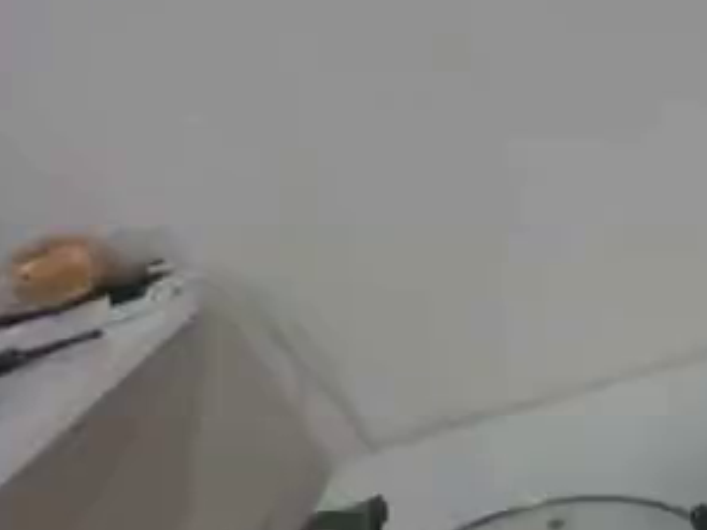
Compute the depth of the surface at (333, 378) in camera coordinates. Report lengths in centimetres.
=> 76.7 centimetres
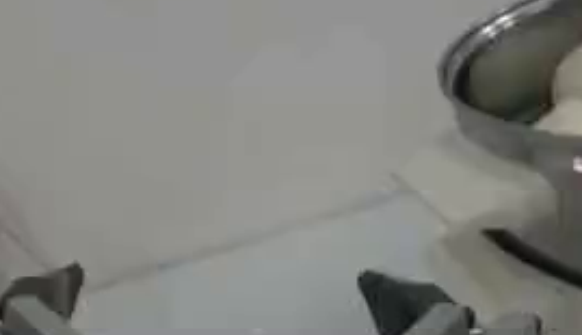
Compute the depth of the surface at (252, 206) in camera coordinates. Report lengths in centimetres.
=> 74.1 centimetres
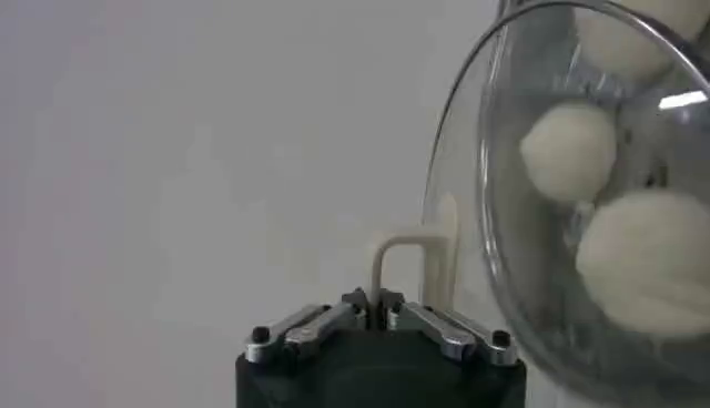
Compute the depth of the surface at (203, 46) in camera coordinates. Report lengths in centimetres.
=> 51.4 centimetres
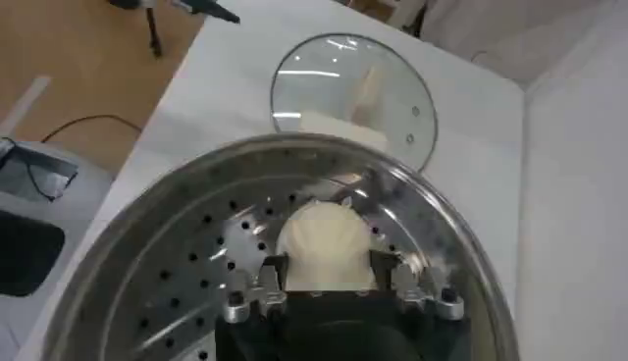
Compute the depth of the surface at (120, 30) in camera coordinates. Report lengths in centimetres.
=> 136.4 centimetres
